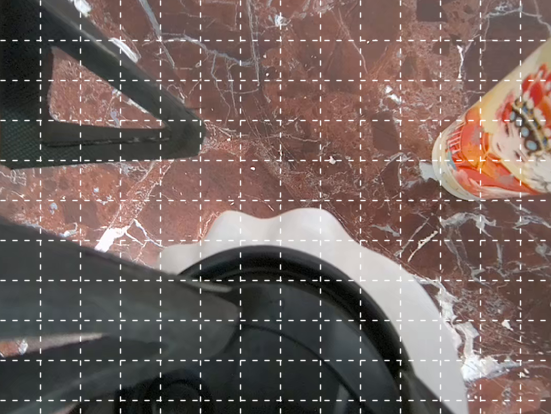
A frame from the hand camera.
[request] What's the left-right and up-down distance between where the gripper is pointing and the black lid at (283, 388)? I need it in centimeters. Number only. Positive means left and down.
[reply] (-0.6, -0.9)
